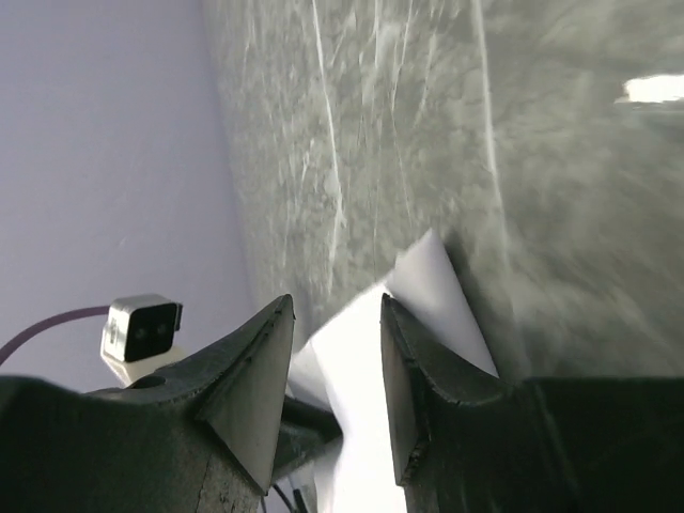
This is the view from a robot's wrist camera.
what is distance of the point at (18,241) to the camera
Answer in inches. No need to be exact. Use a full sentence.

Looking through the camera, the point at (18,241) is about 22 in away.

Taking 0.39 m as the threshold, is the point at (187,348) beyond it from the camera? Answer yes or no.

yes

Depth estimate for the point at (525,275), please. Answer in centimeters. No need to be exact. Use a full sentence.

The point at (525,275) sits 10 cm from the camera.

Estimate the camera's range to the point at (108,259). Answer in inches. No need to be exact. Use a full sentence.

In this image, the depth of the point at (108,259) is roughly 24 in.

